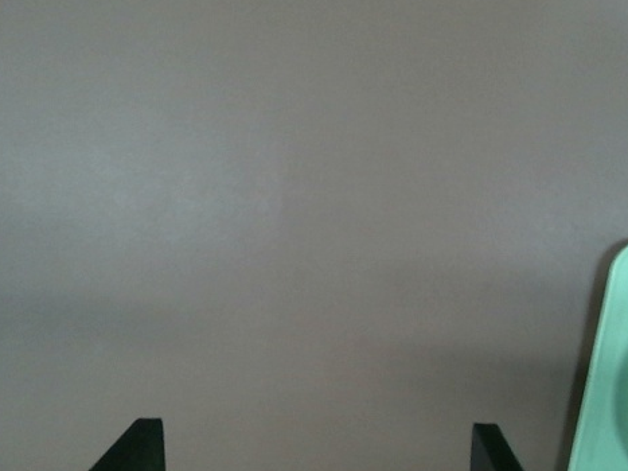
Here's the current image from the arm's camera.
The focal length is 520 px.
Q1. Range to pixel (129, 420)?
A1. The camera is 453 mm from pixel (129, 420).

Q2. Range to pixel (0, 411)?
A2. The camera is 460 mm from pixel (0, 411).

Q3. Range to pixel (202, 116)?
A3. The camera is 448 mm from pixel (202, 116).

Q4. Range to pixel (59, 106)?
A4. The camera is 456 mm from pixel (59, 106).

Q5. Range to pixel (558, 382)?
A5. The camera is 430 mm from pixel (558, 382).

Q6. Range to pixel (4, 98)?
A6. The camera is 460 mm from pixel (4, 98).

